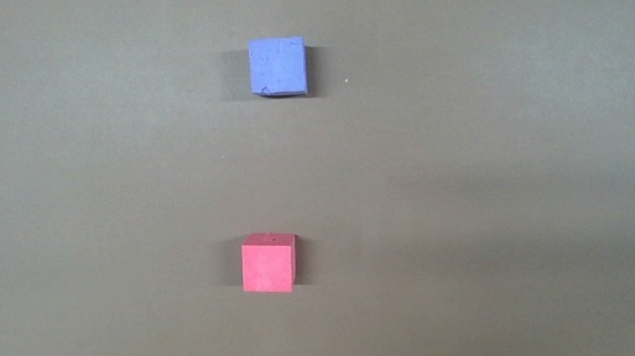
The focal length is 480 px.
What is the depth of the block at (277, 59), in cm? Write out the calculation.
Physical span ≈ 6.2 cm
Endpoints: (276, 39), (279, 95)
Span in pixels = √((279 − 276)² + (95 − 39)²) = 56 px
Depth = focal length × physical span / span in pixels = 480 × 6.2 / 56 = 53.1 cm
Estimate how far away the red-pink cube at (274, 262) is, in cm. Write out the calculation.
Physical span ≈ 6.4 cm
Endpoints: (243, 262), (295, 262)
Span in pixels = 295 − 243 = 52 px
Depth = focal length × physical span / span in pixels = 480 × 6.4 / 52 = 59.1 cm
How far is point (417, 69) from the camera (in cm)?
59.2
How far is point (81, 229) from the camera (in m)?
0.642
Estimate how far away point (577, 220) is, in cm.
62.3
